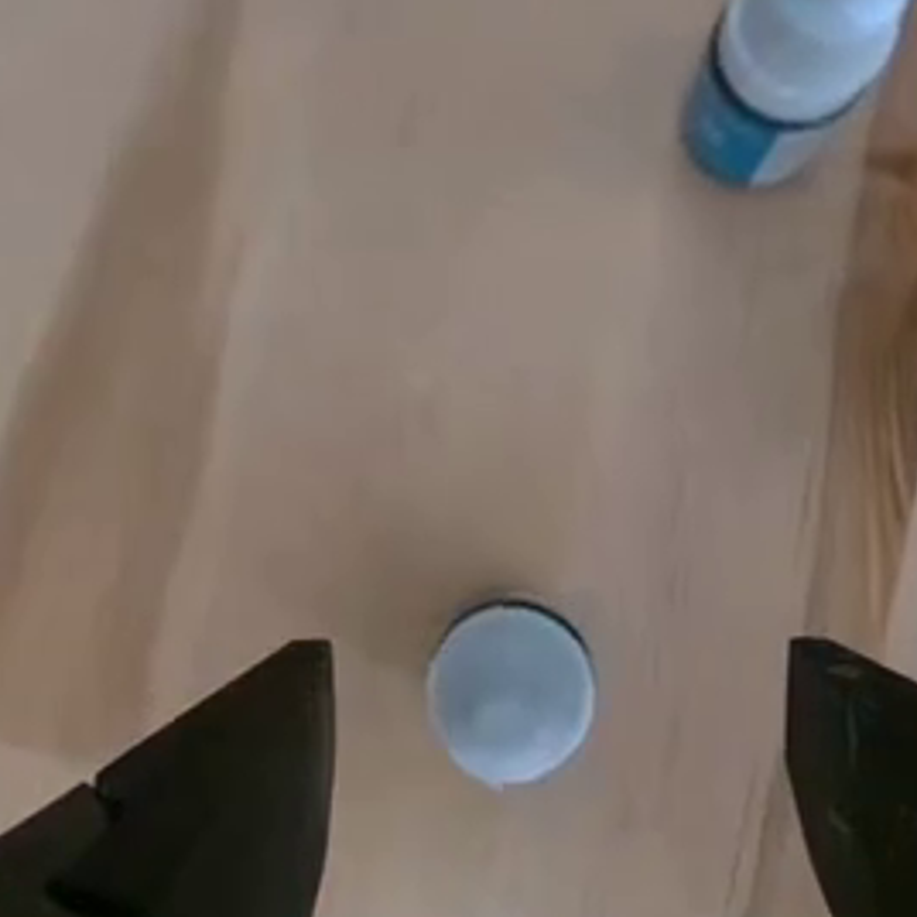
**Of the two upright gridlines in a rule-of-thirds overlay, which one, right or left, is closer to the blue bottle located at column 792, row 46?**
right

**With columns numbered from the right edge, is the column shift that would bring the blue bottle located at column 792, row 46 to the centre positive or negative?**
positive

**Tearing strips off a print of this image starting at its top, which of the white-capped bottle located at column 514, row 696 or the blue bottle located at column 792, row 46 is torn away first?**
the blue bottle

